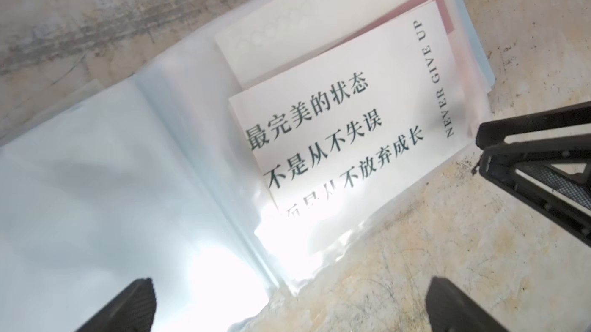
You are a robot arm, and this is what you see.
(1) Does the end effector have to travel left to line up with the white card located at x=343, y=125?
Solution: no
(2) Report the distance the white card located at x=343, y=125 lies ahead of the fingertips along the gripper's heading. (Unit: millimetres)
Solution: 82 millimetres
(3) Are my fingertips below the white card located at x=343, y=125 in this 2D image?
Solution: yes
